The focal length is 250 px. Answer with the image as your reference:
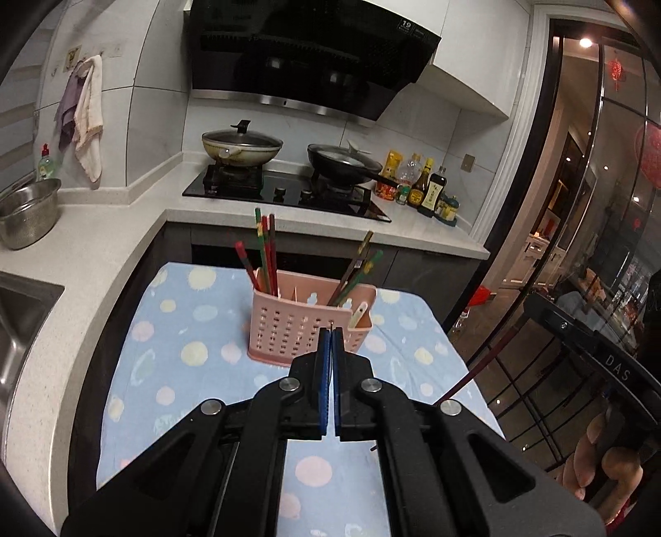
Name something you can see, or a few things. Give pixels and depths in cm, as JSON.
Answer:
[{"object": "dotted blue cloth", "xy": [165, 355], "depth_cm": 32.5}, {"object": "perforated pink plastic caddy", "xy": [306, 331], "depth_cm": 35.3}]

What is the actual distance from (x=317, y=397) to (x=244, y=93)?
119.6 cm

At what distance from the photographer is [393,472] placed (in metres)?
0.043

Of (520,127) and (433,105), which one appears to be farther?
(433,105)

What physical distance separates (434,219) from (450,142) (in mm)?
552

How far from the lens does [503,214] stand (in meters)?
0.990

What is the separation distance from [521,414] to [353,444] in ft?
6.049

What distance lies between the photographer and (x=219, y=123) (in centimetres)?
97.7

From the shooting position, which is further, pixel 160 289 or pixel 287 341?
pixel 160 289

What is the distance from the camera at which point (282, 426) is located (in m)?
0.064

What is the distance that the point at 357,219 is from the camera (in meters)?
0.876

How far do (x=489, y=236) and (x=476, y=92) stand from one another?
68.5 centimetres

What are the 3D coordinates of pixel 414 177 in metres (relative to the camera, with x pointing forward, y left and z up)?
(1.260, -0.447, 0.486)

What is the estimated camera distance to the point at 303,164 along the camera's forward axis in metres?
1.199

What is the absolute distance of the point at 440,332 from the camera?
0.576 m

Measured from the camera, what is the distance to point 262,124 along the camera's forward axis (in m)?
1.036

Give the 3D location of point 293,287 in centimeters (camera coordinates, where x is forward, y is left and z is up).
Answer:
(38.3, 5.8, -2.9)

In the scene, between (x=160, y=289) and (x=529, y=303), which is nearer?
(x=529, y=303)
